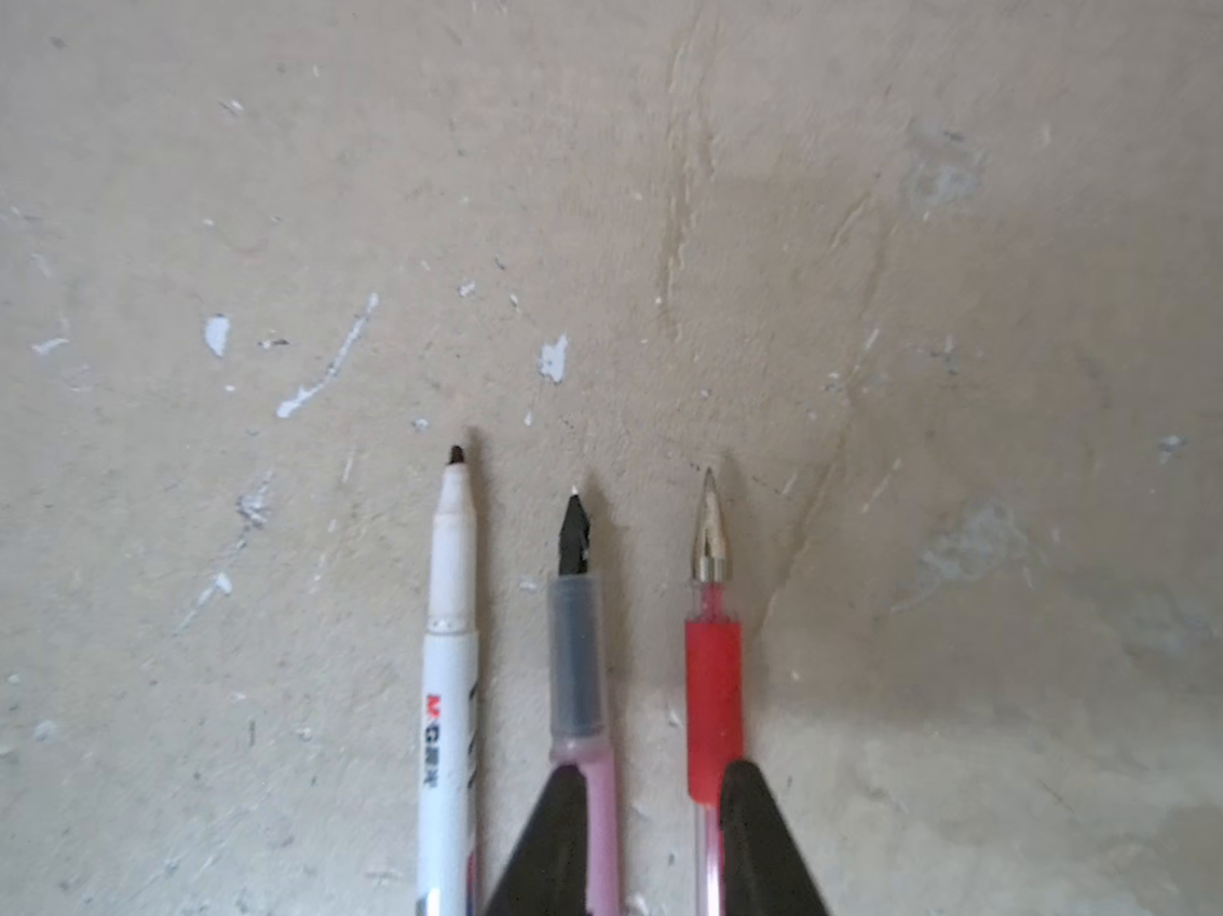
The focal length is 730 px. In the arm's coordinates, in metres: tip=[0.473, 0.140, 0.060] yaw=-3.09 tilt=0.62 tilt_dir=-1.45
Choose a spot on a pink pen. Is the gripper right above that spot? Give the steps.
Pink pen: at (580, 658)
Going straight down, the gripper lands at: (659, 722)
Offset right in the image: about -0.013 m
Offset up in the image: about 0.012 m
Image right, in the arm's axes = (cos(yaw), sin(yaw)) = (cos(-3.09), sin(-3.09)) = (-0.999, -0.052)
Image up, in the arm's axes = (-sin(yaw), cos(yaw)) = (0.052, -0.999)
Move = offset right * image right + offset up * image up = -0.013 * (-0.999, -0.052) + 0.012 * (0.052, -0.999) = (0.014, -0.011) m
Target = tip + move = (0.473, 0.140) + (0.014, -0.011) = (0.487, 0.129) m
Distance to move = sqrt(0.014^2 + (-0.011)^2) = 0.018 m
Lined up (within 0.02 m)? 0.018 < 0.02, so yes
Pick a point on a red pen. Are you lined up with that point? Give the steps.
Red pen: at (715, 669)
Going straight down, the gripper lands at: (659, 722)
Offset right in the image: about 0.011 m
Offset up in the image: about 0.010 m
Image right, in the arm's axes = (cos(yaw), sin(yaw)) = (cos(-3.09), sin(-3.09)) = (-0.999, -0.052)
Image up, in the arm's axes = (-sin(yaw), cos(yaw)) = (0.052, -0.999)
Move = offset right * image right + offset up * image up = 0.011 * (-0.999, -0.052) + 0.010 * (0.052, -0.999) = (-0.010, -0.011) m
Target = tip + move = (0.473, 0.140) + (-0.010, -0.011) = (0.463, 0.129) m
Distance to move = sqrt((-0.010)^2 + (-0.011)^2) = 0.015 m
Lined up (within 0.02 m)? 0.015 < 0.02, so yes
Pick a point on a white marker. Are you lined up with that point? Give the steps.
White marker: at (449, 648)
Going straight down, the gripper lands at: (659, 722)
Offset right in the image: about -0.038 m
Offset up in the image: about 0.013 m
Image right, in the arm's axes = (cos(yaw), sin(yaw)) = (cos(-3.09), sin(-3.09)) = (-0.999, -0.052)
Image up, in the arm's axes = (-sin(yaw), cos(yaw)) = (0.052, -0.999)
Move = offset right * image right + offset up * image up = -0.038 * (-0.999, -0.052) + 0.013 * (0.052, -0.999) = (0.039, -0.011) m
Target = tip + move = (0.473, 0.140) + (0.039, -0.011) = (0.512, 0.129) m
Distance to move = sqrt(0.039^2 + (-0.011)^2) = 0.041 m
Lined up (within 0.02 m)? 0.041 >= 0.02, so no
